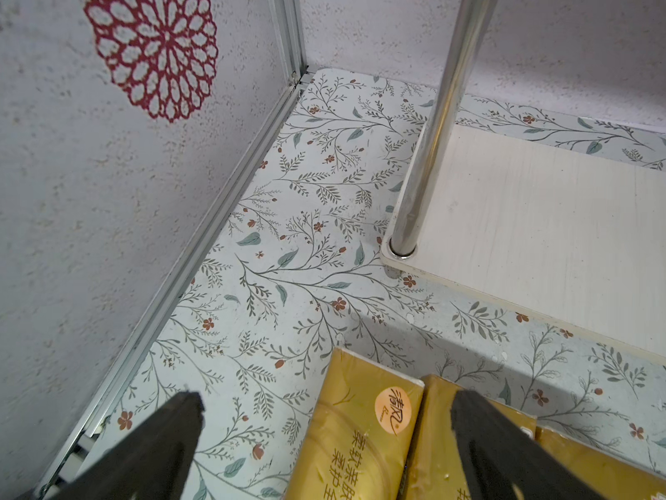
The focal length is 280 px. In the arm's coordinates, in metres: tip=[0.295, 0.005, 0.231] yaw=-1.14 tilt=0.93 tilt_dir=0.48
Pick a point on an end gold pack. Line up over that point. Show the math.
End gold pack: at (355, 432)
Spot straight below the gripper: (346, 400)
Gap right in the picture ≈ 0.007 m
Gap up in the picture ≈ -0.021 m
Picture right, in the arm's axes = (cos(yaw), sin(yaw)) = (cos(-1.14), sin(-1.14)) = (0.418, -0.909)
Picture up, in the arm's axes = (-sin(yaw), cos(yaw)) = (0.909, 0.418)
Move = gap right × picture right + gap up × picture up = 0.007 × (0.418, -0.909) + (-0.021) × (0.909, 0.418) = (-0.016, -0.015) m
New position = tip + move = (0.295, 0.005) + (-0.016, -0.015) = (0.279, -0.010) m
Distance to move = √((-0.016)² + (-0.015)²) = 0.022 m
Lined up before the move (within 0.02 m)? 0.022 ≥ 0.02, so no
